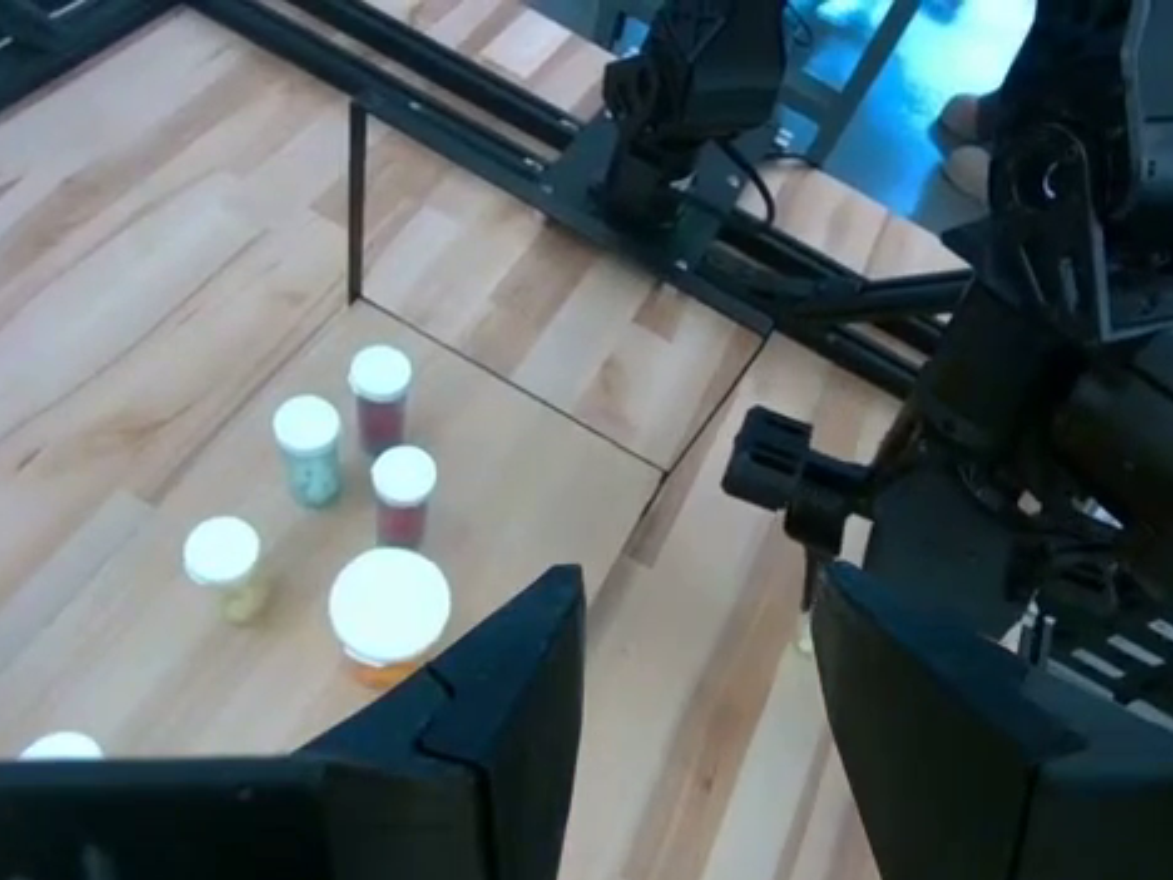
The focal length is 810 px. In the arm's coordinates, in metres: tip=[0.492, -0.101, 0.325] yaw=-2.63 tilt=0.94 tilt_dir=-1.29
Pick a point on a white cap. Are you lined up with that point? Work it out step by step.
White cap: pixel (392, 587)
Where the gripper would land if lowered vertically: (443, 853)
Offset right in the picture ~ -0.041 m
Offset up in the picture ~ 0.083 m
Picture right, in the arm's axes = (cos(yaw), sin(yaw)) = (cos(-2.63), sin(-2.63)) = (-0.872, -0.490)
Picture up, in the arm's axes = (-sin(yaw), cos(yaw)) = (0.490, -0.872)
Move = offset right * picture right + offset up * picture up = -0.041 * (-0.872, -0.490) + 0.083 * (0.490, -0.872) = (0.076, -0.052) m
Goal = tip + move = (0.492, -0.101) + (0.076, -0.052) = (0.568, -0.153) m
Distance to move = sqrt(0.076**2 + (-0.052)**2) = 0.092 m
Lined up (within 0.02 m)? 0.092 >= 0.02, so no
